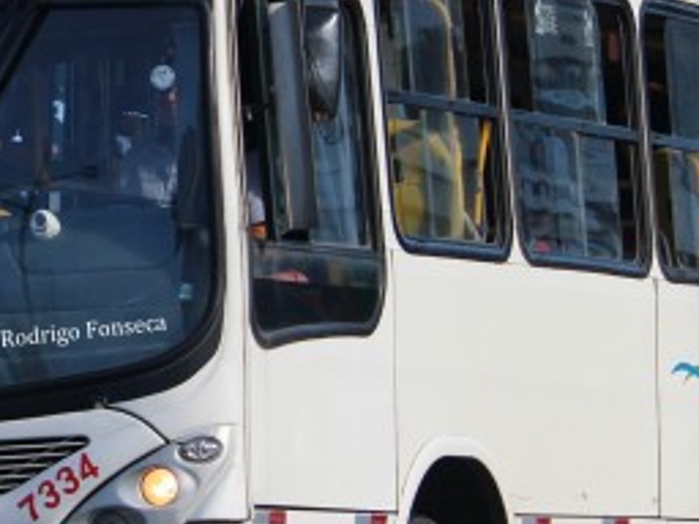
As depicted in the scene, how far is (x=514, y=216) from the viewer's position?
14097 millimetres

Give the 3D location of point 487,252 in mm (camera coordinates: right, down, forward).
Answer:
(489, -34, 13837)

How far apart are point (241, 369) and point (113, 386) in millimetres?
410

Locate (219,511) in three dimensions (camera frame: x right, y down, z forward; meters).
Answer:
(-0.40, 0.78, 12.14)

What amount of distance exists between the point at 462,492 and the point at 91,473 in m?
2.15

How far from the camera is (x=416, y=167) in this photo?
13475mm

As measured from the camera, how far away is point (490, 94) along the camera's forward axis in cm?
1404

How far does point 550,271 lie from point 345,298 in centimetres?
161

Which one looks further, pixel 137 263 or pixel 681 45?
pixel 681 45

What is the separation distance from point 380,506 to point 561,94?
2.26 m

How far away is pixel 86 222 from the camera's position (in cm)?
1227

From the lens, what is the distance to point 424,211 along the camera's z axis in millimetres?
13483

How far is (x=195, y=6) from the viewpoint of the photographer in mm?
12373

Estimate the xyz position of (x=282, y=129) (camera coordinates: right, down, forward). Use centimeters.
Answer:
(-21, -42, 1241)

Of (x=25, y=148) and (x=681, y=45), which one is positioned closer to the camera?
(x=25, y=148)

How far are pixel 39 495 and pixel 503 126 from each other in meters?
2.76

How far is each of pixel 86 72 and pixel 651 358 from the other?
3455 millimetres

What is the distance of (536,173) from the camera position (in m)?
14.3

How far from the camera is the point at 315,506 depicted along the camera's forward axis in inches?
497

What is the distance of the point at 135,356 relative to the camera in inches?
479
